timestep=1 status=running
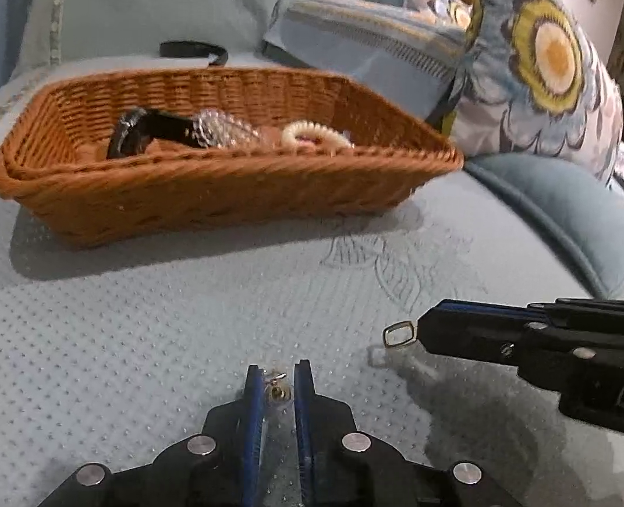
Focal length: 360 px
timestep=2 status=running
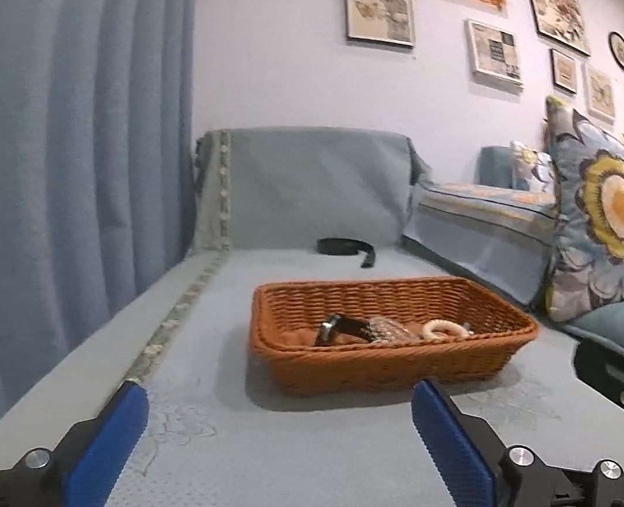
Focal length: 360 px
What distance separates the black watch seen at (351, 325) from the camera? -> 14.5 in.
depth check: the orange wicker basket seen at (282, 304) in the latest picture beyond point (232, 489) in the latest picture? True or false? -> True.
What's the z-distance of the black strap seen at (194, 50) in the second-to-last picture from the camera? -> 31.4 in.
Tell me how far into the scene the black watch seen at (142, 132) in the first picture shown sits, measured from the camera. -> 7.4 in.
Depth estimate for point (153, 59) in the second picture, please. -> 30.7 in.
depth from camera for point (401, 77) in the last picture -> 54.6 in.
